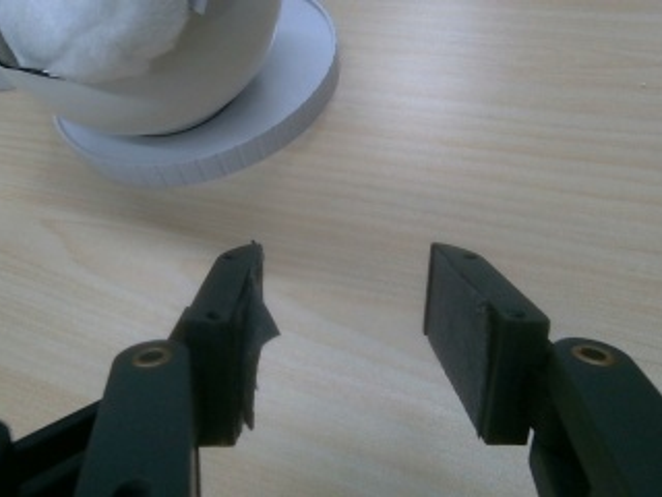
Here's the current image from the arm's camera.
camera to the spot at pixel (545,56) distance pls
0.243 m
Check which of the spot at pixel (638,326) and the spot at pixel (160,297) is farther from the camera.
the spot at pixel (160,297)
I want the one farther from the camera, the spot at pixel (350,112) or the spot at pixel (385,396).
the spot at pixel (350,112)
So is the spot at pixel (5,25) further from the camera than 0.1 m, would you say? Reply YES or NO.
YES
Find the depth of the spot at pixel (87,179).
0.231 m
